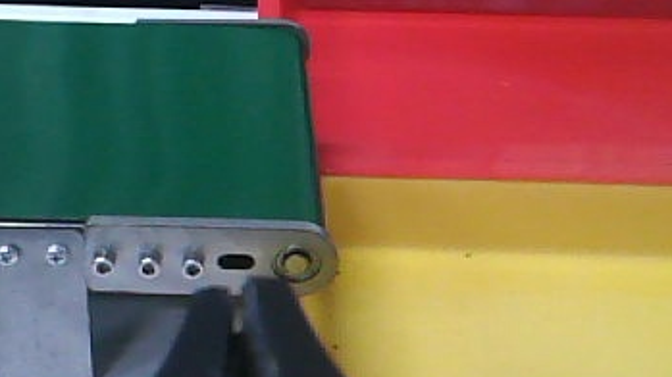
### What's the image-vertical offset of the yellow tray located at x=617, y=366 from the gripper's line in the wrist camera? A rough figure will do. Write numbers in words.
Down: fourteen centimetres

### In gripper-forward terms, how far away is the yellow tray located at x=617, y=366 from the tips? A rough figure will do. Write numbers in words.
Nineteen centimetres

### For the yellow tray located at x=617, y=366, what's the left/right correction for the gripper? A rough figure will do. Write numbers in words.
Right: thirteen centimetres

